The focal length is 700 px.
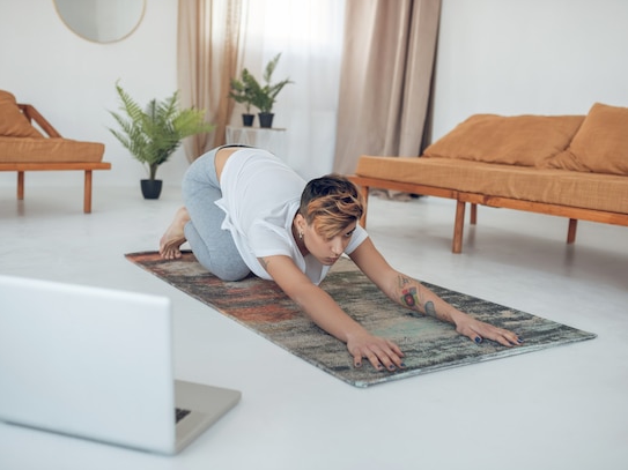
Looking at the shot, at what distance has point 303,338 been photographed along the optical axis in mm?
1833

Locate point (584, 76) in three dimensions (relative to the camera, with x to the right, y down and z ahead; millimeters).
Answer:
(1805, -1057, 4656)

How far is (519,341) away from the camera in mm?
1890

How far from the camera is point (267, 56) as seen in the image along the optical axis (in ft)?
19.0

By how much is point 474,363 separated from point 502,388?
0.16 metres

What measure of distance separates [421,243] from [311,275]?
1575mm

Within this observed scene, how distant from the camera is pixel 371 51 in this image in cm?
576

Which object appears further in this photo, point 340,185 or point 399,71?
point 399,71

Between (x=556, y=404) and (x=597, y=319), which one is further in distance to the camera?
(x=597, y=319)

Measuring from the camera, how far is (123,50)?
5.38 meters

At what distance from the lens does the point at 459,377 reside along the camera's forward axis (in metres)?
1.63

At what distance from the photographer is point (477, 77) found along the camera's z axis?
17.8 ft

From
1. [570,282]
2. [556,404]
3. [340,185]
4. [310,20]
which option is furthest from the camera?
[310,20]

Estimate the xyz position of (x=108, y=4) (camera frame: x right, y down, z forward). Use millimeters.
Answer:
(-1530, -1719, 5230)

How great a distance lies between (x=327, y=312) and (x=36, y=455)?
770 millimetres

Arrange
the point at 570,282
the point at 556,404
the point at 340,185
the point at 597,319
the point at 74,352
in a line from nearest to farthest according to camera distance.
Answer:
1. the point at 74,352
2. the point at 556,404
3. the point at 340,185
4. the point at 597,319
5. the point at 570,282

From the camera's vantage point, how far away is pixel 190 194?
2541 mm

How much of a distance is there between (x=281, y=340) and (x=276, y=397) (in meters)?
0.35

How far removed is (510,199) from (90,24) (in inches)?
141

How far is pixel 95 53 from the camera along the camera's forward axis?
527 centimetres

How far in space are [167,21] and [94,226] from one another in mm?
2591

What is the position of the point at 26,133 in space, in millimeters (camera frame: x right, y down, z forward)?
(-1668, -590, 4079)

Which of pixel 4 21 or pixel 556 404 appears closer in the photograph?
pixel 556 404
